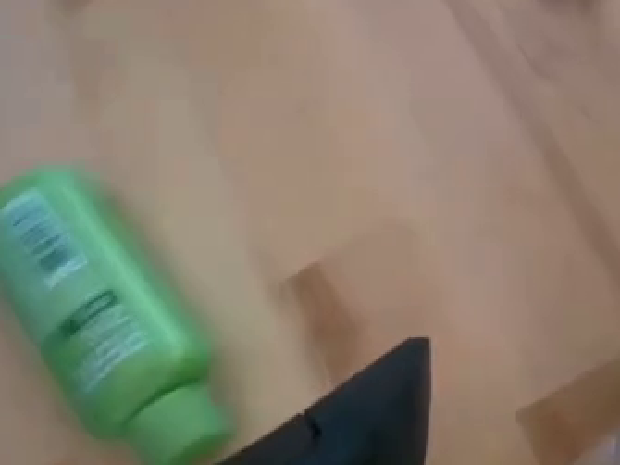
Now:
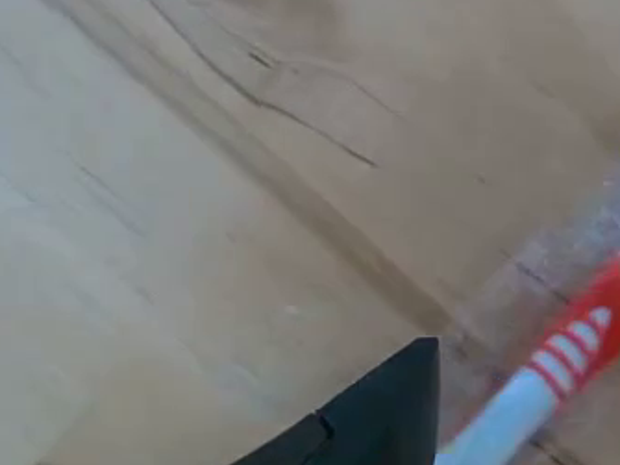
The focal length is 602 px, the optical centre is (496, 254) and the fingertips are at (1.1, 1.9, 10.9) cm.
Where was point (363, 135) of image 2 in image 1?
[601, 109]
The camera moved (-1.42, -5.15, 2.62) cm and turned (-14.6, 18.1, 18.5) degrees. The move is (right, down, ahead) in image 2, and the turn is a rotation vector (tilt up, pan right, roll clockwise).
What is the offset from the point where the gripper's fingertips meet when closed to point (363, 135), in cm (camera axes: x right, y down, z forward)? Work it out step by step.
In image 1: (601, 109)
Lens distortion: small
Without the rotation = (601, 109) rotated by (14.6, -18.1, -18.5) degrees = (328, -66)
Parallax in y = -66 − 135 = -201 px
Pixels from centre = -66 − 254 = -320 px
Depth = (focal length × move down − pixels from centre × move ahead) ÷ parallax = (602 × (-5.15) − (-320) × 2.62) ÷ (-201) = (-3100.3 − (-838.4)) ÷ (-201) = -2261.9 ÷ (-201) = 11.3 cm
Right of the camera = (x − centre x) × depth ÷ focal length = (363 − 496) × 11.3 ÷ 602 = -2.5 cm
Down from the camera = (y − centre y) × depth ÷ focal length = (135 − 254) × 11.3 ÷ 602 = -2.2 cm
From the fingertips = (right, down, depth) − fingertips = (-2.5, -2.2, 11.3) − (1.1, 1.9, 10.9) = (-3.6, -4.1, 0.4) cm
Between the fingers? no
